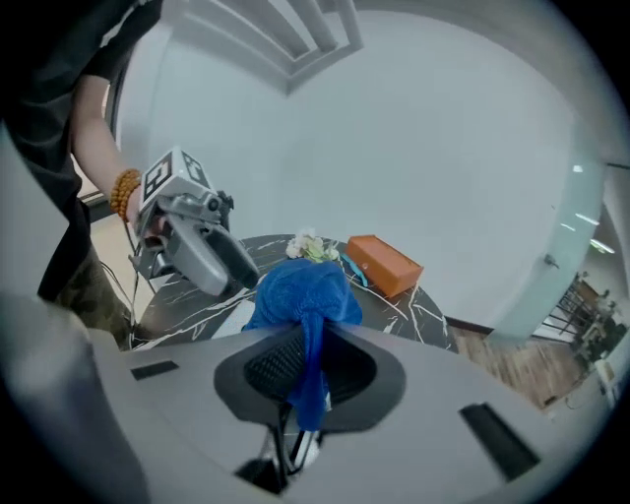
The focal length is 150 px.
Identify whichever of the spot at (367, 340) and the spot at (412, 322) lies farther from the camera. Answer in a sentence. Looking at the spot at (367, 340) and the spot at (412, 322), the one further back is the spot at (412, 322).
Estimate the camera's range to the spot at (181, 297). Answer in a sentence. Seen from the camera, the spot at (181, 297) lies at a depth of 28.2 centimetres.
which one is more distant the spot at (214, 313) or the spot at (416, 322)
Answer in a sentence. Seen from the camera, of the spot at (214, 313) and the spot at (416, 322) the further one is the spot at (416, 322).
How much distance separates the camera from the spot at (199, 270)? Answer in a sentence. From the lens, the spot at (199, 270) is about 11.3 centimetres away.
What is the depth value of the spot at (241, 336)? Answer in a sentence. Relative to the camera, the spot at (241, 336) sits at a depth of 7.3 centimetres.
